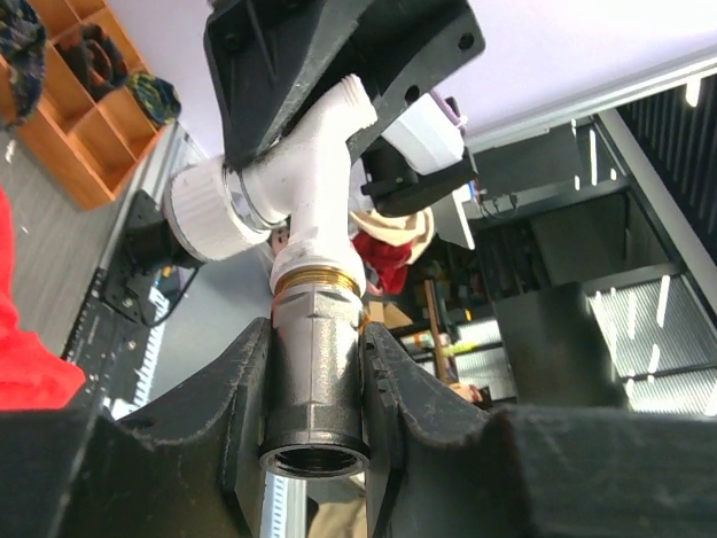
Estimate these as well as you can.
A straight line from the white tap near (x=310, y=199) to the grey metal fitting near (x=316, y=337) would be 5.1 centimeters long.
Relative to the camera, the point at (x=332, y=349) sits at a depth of 11.9 centimeters.
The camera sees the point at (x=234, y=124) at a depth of 17.8 centimeters.
